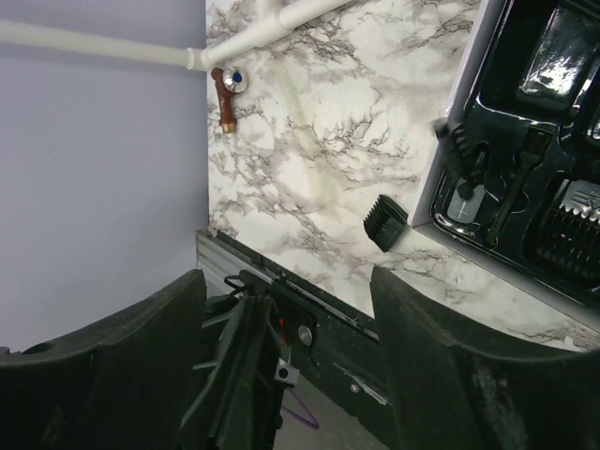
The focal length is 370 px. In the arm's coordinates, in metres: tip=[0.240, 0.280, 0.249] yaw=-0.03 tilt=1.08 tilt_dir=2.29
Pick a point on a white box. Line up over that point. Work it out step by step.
White box: pixel (534, 288)
Where the gripper would land: (494, 225)
Offset right in the picture ≈ 0.030 m
Offset up in the picture ≈ -0.038 m
Picture right, in the arm's axes = (cos(yaw), sin(yaw)) = (cos(-0.03), sin(-0.03)) = (1.000, -0.030)
Picture up, in the arm's axes = (-sin(yaw), cos(yaw)) = (0.030, 1.000)
Move = offset right · picture right + offset up · picture up = 0.030 · (1.000, -0.030) + (-0.038) · (0.030, 1.000) = (0.029, -0.039) m
Goal = tip + move = (0.240, 0.280) + (0.029, -0.039) = (0.269, 0.241) m
Distance to move = √(0.029² + (-0.039)²) = 0.049 m
Lined up to begin with (within 0.02 m)? 0.049 ≥ 0.02, so no
